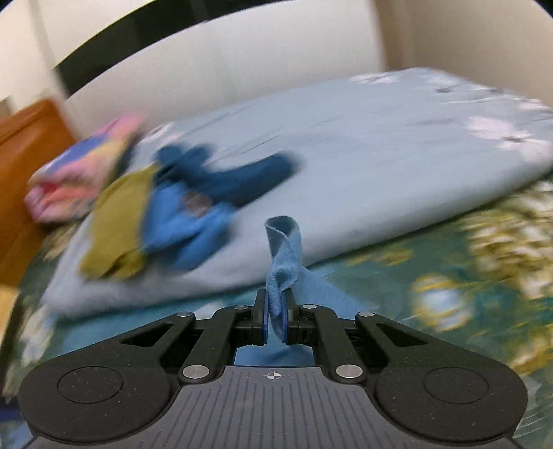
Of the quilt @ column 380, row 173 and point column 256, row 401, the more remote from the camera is the quilt @ column 380, row 173.
